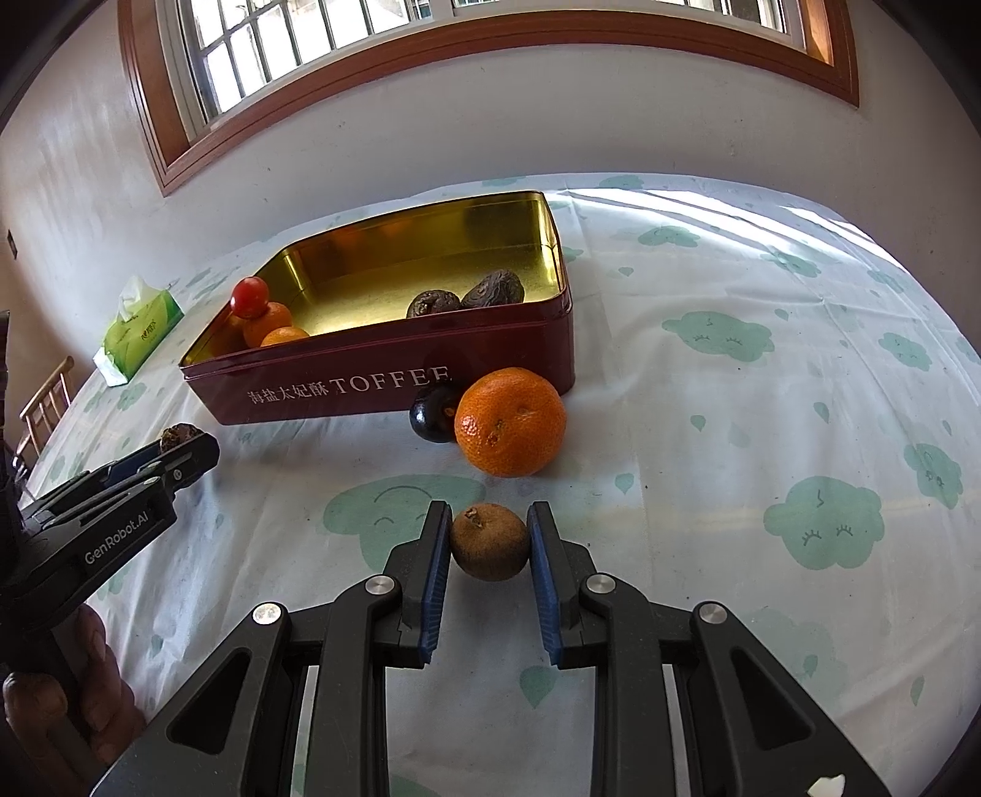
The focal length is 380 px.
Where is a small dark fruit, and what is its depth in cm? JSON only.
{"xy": [434, 411], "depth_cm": 15.5}
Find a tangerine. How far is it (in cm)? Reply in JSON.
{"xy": [509, 424], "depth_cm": 12.8}
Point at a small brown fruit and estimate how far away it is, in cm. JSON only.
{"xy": [488, 537], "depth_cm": 10.0}
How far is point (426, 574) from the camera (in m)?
0.079
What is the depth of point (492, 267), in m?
0.271
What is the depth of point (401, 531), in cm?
14.1
